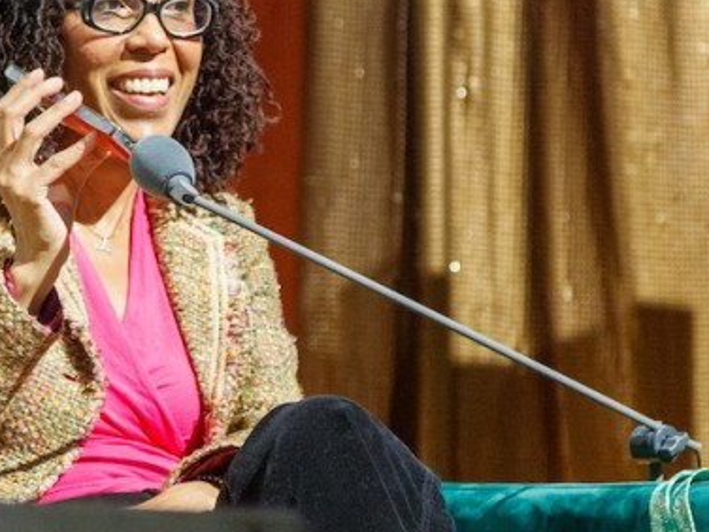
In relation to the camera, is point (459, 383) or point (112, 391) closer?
point (112, 391)

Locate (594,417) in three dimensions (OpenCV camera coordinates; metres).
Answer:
(0.32, 0.20, 5.99)

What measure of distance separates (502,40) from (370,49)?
7.9 inches

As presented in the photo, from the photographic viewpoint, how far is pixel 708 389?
6019 mm

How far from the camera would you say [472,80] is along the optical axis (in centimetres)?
593

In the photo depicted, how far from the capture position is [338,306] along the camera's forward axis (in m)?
5.81

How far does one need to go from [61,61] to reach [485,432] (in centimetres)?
170

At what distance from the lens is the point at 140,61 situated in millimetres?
4289

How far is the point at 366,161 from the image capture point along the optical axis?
584cm

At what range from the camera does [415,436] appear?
5885 mm

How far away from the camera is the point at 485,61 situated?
19.5ft

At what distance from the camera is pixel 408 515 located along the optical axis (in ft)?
11.3

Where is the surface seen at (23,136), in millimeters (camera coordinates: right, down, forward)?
(-271, -106, 3694)

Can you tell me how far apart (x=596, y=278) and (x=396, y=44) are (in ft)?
1.39

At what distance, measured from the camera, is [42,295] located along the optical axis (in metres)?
3.75

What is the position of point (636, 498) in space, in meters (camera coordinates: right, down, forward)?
(0.27, 0.22, 4.26)

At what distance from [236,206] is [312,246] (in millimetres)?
1103

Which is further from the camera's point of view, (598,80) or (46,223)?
(598,80)

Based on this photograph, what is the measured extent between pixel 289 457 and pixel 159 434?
89 cm

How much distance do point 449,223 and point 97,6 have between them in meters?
1.64
